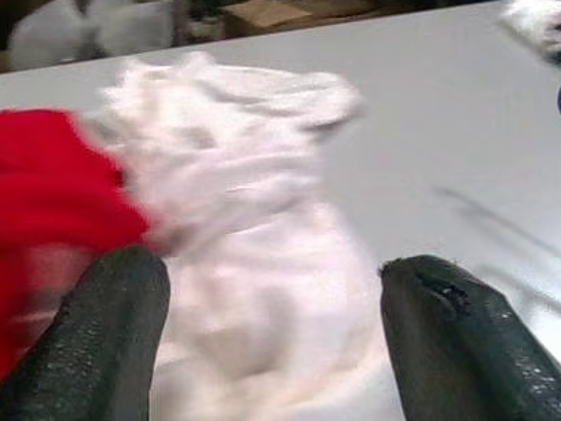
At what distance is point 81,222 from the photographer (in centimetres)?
23.0

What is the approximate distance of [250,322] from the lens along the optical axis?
231 millimetres

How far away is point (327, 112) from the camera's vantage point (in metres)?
0.505

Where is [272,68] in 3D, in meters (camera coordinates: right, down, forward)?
(-0.010, -0.154, 0.617)

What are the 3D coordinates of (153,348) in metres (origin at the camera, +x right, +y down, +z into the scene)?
(-0.021, 0.023, 0.089)

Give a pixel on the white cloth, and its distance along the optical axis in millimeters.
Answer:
(253, 319), 234 millimeters

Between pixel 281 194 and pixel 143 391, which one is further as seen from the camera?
pixel 281 194

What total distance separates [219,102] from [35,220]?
326mm

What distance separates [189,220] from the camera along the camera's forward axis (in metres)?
0.319

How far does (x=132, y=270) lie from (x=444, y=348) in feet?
0.152

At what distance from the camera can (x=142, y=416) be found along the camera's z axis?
0.260 ft

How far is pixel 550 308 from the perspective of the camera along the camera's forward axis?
0.993 ft

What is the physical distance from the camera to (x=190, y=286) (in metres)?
0.267

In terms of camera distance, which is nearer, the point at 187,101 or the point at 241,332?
the point at 241,332

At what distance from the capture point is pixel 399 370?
9.5cm

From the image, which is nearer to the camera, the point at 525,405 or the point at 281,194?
the point at 525,405

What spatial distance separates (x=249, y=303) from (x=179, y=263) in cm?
6.4

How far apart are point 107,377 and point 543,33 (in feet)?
2.421
